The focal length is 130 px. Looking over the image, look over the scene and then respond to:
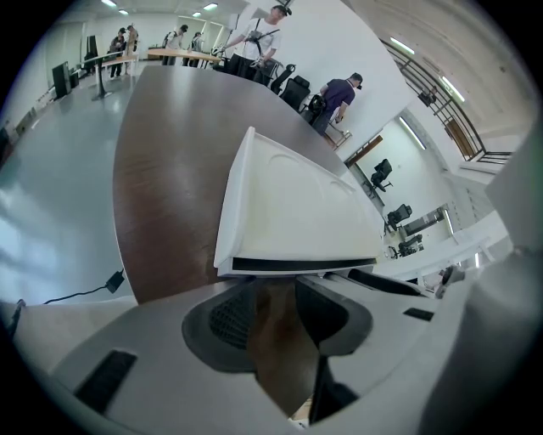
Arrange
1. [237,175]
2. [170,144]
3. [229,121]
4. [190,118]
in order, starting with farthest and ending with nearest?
[229,121] > [190,118] > [170,144] > [237,175]

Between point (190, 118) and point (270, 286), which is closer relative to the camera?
point (270, 286)

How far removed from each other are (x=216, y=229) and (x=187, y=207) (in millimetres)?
47

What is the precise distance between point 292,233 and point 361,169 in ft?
16.667

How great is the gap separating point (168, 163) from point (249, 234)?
0.557ft

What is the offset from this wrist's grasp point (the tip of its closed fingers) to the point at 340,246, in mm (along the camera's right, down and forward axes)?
(65, -19, 17)

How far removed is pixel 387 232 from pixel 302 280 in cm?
477.4

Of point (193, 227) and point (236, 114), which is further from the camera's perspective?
point (236, 114)

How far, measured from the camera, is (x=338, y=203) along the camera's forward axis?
15.4cm

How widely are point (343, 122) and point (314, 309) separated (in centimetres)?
273.3

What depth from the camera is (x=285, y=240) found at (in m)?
0.103

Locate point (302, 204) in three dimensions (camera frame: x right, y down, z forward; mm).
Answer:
(29, -10, 124)

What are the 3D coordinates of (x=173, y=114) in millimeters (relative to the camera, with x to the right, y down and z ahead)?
(-216, -218, 189)

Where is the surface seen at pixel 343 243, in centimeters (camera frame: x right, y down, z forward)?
(7.8, 3.2, 13.1)

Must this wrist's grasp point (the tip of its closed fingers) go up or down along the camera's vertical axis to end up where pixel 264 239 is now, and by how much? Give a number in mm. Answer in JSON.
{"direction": "up", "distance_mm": 34}

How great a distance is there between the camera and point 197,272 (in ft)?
0.384

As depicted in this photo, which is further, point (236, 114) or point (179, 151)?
point (236, 114)

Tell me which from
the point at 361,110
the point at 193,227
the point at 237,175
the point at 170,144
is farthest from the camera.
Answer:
the point at 361,110

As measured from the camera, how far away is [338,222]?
0.140m

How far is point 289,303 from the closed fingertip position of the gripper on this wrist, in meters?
0.079

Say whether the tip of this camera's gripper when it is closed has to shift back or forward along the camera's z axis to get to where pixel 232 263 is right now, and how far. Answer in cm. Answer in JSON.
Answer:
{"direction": "back", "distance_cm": 2.3}

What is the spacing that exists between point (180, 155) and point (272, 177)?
0.533 feet

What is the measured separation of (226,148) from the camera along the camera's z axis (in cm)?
21.8

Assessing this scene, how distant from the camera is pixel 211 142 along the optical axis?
207mm

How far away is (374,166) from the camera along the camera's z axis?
3443 mm

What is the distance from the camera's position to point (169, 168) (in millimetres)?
146

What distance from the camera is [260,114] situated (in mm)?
373
